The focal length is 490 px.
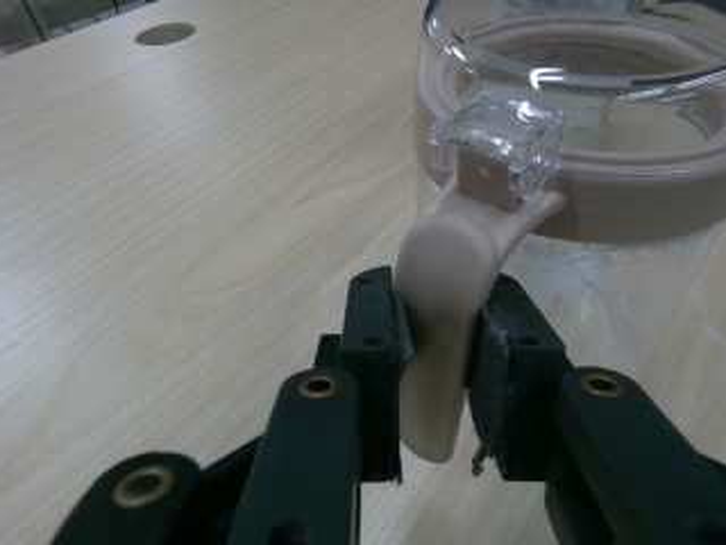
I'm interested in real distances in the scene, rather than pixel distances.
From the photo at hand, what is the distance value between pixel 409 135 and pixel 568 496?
0.23 meters

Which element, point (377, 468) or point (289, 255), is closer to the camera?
point (377, 468)

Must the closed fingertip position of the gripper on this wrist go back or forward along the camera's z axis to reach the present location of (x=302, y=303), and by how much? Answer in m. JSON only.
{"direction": "forward", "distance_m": 0.082}

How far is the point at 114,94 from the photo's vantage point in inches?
13.42

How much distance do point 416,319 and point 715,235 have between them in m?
0.19

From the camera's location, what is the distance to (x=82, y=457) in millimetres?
158

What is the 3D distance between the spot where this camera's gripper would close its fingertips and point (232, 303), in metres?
0.11

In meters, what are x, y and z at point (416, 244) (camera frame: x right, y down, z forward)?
(0.008, -0.004, 0.074)

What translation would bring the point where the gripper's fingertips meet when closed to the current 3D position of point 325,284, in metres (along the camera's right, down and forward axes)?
(-0.031, -0.002, 0.089)

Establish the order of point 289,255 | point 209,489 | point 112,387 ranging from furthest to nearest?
point 289,255
point 112,387
point 209,489

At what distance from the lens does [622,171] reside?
74mm

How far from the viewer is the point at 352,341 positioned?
76mm

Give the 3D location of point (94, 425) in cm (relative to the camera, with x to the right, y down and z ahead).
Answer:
(-8.8, 5.0, 16.5)

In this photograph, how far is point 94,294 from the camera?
0.21 meters

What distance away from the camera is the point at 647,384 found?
0.16 m

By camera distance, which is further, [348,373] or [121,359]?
[121,359]

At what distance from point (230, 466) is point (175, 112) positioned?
29.5 centimetres

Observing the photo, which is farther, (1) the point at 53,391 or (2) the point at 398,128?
(2) the point at 398,128

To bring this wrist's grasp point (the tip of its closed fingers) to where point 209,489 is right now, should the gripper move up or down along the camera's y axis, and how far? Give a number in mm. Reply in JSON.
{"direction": "down", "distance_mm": 20}

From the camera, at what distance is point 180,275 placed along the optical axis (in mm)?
212

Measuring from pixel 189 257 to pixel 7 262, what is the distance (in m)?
0.08

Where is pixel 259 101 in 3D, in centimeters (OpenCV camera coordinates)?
(-6.5, -10.9, 31.8)

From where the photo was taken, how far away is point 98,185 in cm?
26.5

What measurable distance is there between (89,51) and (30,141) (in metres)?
0.14

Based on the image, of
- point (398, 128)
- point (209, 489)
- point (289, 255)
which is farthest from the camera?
point (398, 128)

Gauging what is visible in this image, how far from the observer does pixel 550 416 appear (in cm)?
7.3

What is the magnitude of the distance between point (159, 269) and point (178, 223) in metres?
0.03
